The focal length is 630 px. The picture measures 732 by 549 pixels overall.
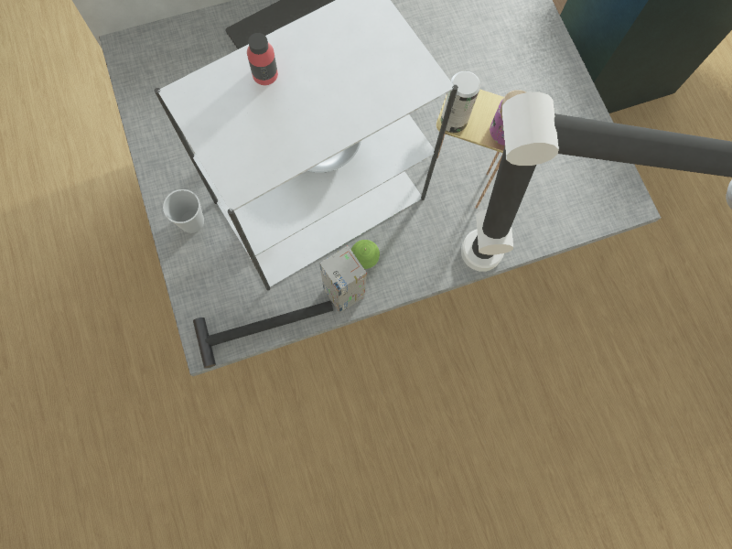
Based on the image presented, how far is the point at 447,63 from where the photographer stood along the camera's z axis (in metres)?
1.624

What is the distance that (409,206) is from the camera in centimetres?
151.3

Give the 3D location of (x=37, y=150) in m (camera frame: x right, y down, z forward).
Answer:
(-1.184, -0.447, 2.265)

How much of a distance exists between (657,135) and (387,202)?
678 mm

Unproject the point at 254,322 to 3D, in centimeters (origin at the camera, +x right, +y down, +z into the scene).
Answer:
(-24.9, 10.8, 140.6)

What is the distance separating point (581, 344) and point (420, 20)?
1176 mm

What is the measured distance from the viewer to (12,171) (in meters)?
2.240

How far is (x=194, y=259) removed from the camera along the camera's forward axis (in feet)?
4.799

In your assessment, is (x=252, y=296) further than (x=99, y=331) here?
No

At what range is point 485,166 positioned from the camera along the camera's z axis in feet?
5.075

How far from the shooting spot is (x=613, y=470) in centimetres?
201.4

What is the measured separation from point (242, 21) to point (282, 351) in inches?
40.33

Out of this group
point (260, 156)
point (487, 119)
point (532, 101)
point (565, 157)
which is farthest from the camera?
point (565, 157)

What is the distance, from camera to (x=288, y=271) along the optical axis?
1455 mm

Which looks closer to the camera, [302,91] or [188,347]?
[302,91]

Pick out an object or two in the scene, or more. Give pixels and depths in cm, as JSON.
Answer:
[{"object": "hammer", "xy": [250, 328], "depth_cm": 139.6}, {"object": "cup", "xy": [184, 209], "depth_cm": 147.5}, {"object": "bottle", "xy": [262, 59], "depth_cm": 98.4}, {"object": "box", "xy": [343, 279], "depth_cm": 124.2}]

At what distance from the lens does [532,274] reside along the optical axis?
2187mm

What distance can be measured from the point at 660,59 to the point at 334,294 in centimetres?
147.2
